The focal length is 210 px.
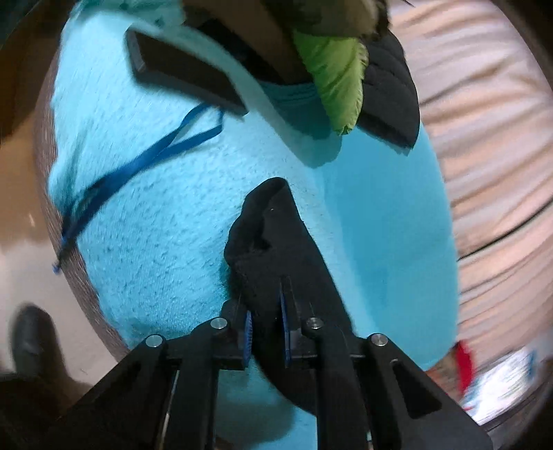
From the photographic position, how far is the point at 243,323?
0.268 ft

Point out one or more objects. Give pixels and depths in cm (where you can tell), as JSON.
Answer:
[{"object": "black pants", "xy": [276, 242]}, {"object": "blue blanket", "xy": [155, 225], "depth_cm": 9.6}]

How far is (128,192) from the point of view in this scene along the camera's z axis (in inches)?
3.43

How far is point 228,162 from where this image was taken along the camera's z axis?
17.4 centimetres

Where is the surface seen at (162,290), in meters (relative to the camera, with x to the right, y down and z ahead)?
(-0.049, 0.030, 0.089)

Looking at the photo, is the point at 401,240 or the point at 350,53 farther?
the point at 401,240

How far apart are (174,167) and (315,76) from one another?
41.2 centimetres

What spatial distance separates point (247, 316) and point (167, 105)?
0.459ft

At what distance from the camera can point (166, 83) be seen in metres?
0.115

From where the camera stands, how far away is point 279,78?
0.476 meters

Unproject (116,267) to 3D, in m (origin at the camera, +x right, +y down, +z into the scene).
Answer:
(-0.065, 0.018, 0.076)

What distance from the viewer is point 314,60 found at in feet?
1.034

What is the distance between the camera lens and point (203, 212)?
128 mm

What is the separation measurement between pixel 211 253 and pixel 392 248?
0.696 metres

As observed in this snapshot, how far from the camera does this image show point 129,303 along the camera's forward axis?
0.250 feet

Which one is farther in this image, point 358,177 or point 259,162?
point 358,177

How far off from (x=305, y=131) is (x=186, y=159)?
0.549 meters

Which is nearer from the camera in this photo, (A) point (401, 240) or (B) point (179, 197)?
(B) point (179, 197)
